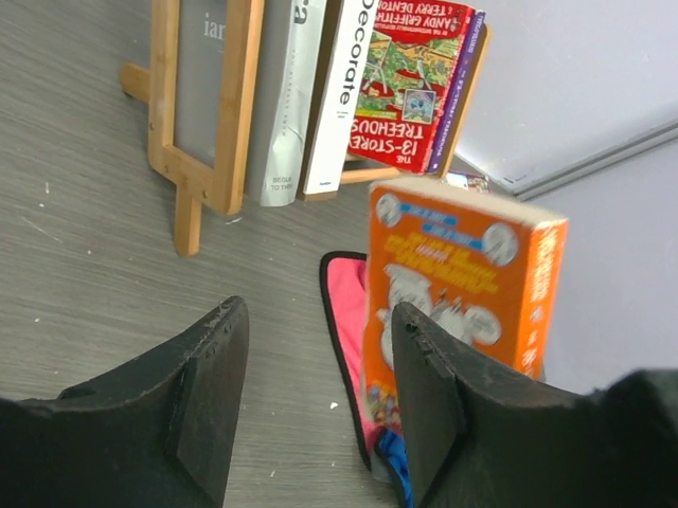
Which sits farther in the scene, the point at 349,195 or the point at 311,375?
the point at 349,195

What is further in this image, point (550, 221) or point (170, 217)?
point (170, 217)

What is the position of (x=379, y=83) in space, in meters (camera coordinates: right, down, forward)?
(0.051, -0.214, 0.575)

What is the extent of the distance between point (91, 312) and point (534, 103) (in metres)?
0.779

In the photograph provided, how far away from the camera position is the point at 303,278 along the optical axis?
0.561 metres

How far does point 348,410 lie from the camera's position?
54.2cm

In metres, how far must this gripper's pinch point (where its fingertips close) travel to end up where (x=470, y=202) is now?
0.152

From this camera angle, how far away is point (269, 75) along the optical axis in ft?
1.134

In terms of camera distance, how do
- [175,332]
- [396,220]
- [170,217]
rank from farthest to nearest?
[170,217], [175,332], [396,220]

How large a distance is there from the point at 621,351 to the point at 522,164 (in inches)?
16.24

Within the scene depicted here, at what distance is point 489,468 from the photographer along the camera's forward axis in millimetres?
62

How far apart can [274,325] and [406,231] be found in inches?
10.07

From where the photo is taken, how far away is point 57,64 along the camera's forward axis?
1.444 feet

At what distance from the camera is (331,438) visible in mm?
514

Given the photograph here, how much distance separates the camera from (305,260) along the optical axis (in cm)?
57.1

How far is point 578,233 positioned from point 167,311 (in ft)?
2.698

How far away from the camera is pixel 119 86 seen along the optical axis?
0.477 meters

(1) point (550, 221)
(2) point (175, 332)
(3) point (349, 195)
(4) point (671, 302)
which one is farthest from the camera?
(4) point (671, 302)

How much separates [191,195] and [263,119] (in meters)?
0.113

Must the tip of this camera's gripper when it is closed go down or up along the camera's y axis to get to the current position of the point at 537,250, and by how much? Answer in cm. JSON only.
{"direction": "up", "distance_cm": 2.1}

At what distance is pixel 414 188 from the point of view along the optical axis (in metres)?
0.297

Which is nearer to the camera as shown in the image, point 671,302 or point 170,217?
point 170,217

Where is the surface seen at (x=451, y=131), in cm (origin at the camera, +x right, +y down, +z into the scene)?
(14.4, -15.7, 59.2)

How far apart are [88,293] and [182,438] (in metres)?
0.372

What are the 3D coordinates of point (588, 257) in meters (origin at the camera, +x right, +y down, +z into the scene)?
(0.486, 0.007, 0.903)

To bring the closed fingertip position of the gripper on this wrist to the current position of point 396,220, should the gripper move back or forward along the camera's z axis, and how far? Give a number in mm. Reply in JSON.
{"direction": "forward", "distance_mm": 160}

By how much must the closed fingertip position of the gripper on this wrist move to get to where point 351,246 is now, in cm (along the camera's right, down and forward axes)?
(2.3, -3.0, 48.4)
